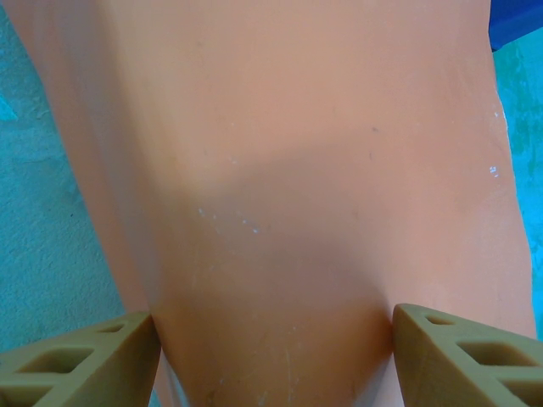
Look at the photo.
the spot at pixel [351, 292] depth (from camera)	9cm
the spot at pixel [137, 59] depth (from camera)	7cm
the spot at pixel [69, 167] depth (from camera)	11cm
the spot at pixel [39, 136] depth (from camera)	10cm
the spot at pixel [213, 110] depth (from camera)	7cm
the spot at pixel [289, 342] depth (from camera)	8cm
